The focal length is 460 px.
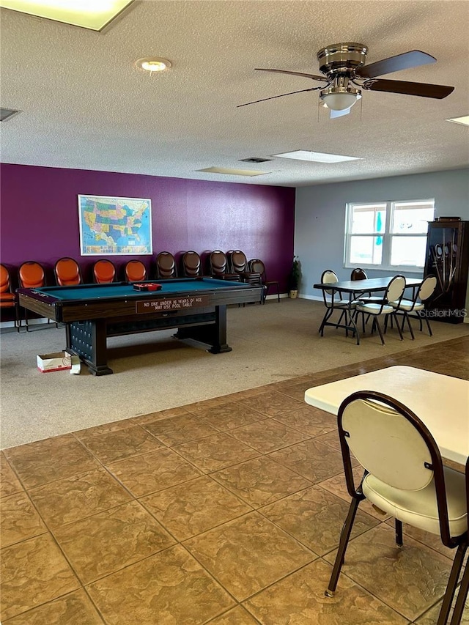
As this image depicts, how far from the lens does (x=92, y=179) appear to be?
7.38 m

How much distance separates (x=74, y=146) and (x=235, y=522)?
4733mm

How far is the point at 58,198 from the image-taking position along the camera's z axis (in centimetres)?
711

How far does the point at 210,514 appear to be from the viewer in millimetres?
2332

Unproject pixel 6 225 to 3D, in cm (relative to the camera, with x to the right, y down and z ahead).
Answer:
(-335, -129, 671)

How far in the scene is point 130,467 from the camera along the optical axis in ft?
9.21

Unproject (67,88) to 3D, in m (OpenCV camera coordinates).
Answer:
(-1.20, -1.61, 3.27)

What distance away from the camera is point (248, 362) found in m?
5.12

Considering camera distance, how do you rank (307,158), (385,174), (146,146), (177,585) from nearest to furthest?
(177,585), (146,146), (307,158), (385,174)

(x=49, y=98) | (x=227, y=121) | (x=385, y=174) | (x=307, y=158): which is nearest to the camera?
(x=49, y=98)

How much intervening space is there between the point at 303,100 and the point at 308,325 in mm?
4078

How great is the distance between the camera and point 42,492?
8.28ft

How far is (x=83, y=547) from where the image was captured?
81.9 inches

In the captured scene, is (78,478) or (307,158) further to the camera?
(307,158)

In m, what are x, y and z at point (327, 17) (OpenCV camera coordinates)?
(0.46, -1.46, 2.26)

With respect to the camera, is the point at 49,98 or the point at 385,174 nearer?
the point at 49,98

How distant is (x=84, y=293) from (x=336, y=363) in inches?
115

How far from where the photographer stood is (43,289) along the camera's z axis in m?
5.19

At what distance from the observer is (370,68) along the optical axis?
8.17 ft

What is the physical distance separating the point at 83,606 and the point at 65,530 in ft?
1.70

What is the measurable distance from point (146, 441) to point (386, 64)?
2716 mm

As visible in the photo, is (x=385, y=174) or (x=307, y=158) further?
(x=385, y=174)

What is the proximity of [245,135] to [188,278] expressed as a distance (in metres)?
2.30
